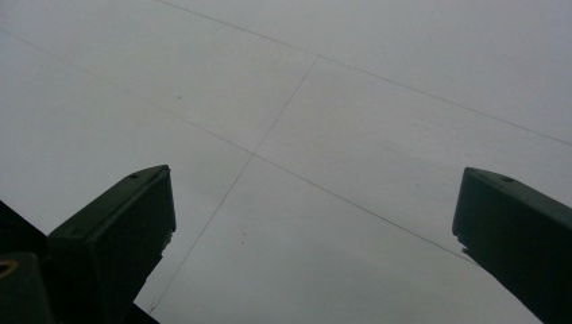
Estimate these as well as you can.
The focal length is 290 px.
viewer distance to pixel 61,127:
22 cm
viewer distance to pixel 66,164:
21 cm
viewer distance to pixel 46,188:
20 cm
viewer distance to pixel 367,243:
16 cm
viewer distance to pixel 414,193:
17 cm
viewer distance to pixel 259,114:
21 cm
